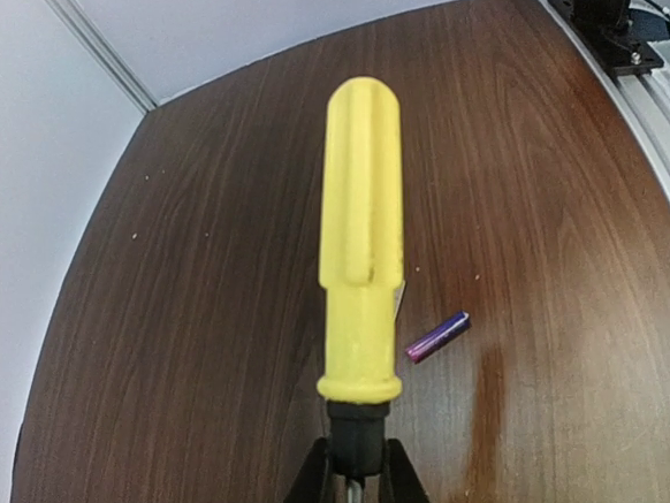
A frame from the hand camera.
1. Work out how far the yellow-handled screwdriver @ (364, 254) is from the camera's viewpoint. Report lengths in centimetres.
Around 8.3cm.
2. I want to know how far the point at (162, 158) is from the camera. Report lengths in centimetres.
Around 52.3cm.
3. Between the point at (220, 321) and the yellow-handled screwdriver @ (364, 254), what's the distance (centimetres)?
Around 25.8cm.
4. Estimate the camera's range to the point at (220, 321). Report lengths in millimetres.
Around 313mm.
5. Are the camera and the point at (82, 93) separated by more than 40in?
Nope.
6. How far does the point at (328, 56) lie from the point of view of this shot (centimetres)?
Around 48.3cm.
